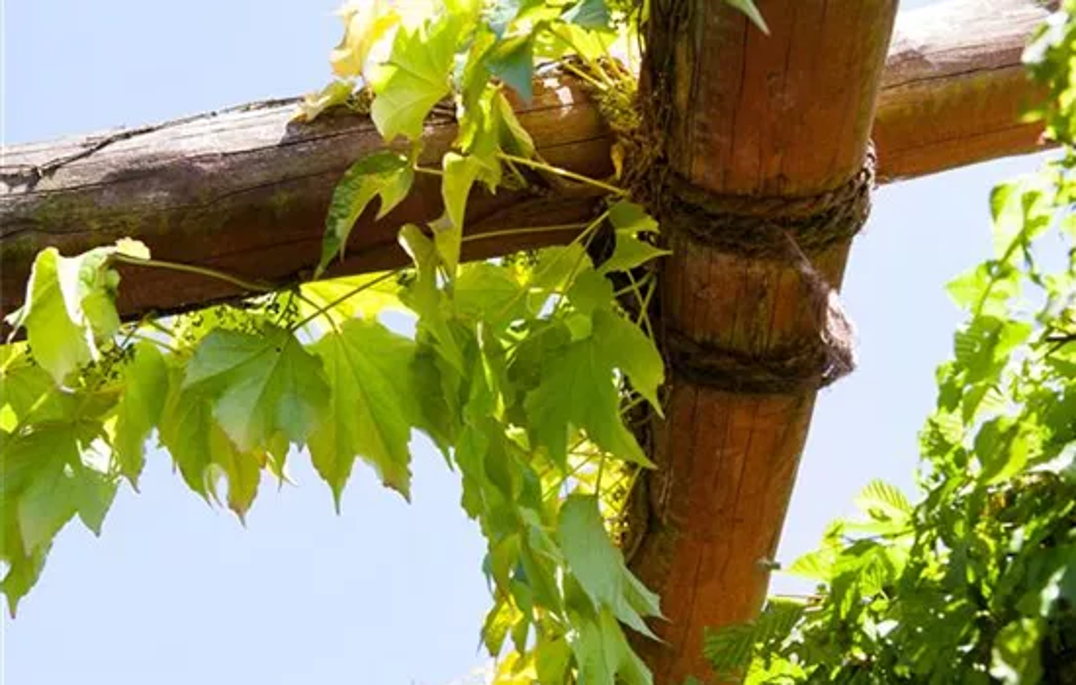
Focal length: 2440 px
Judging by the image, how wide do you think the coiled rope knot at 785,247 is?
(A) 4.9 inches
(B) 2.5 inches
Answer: (A)
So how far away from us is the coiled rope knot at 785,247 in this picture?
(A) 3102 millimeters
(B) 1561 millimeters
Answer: (B)
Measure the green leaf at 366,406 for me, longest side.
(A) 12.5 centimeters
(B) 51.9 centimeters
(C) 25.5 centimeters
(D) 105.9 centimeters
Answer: (A)
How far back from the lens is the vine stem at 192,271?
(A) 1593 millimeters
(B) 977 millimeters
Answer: (A)
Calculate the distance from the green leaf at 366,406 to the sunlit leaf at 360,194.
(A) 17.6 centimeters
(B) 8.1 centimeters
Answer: (A)
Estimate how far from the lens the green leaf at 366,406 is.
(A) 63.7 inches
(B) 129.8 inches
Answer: (A)
